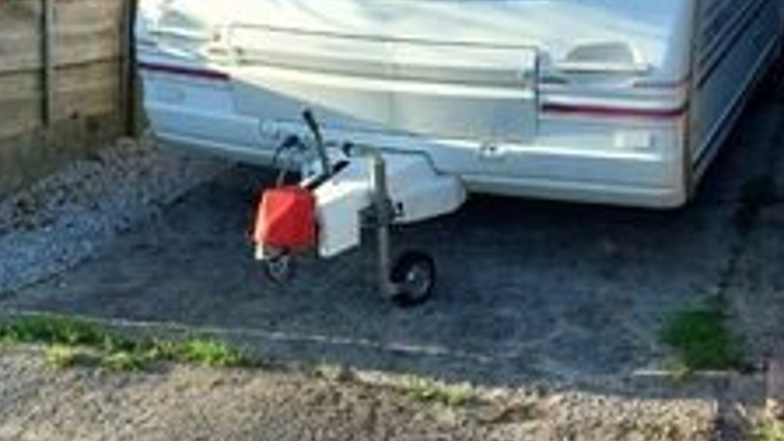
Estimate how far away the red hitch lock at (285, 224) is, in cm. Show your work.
Edge pixels: (285, 184), (285, 254)
Physical size ≈ 23.7 cm
Apparent size = 254 − 184 = 70 px
Focal length ≈ 1390 px
Distance = focal length × physical size ÷ apparent size = 1390 × 23.7 ÷ 70 = 470.6 cm
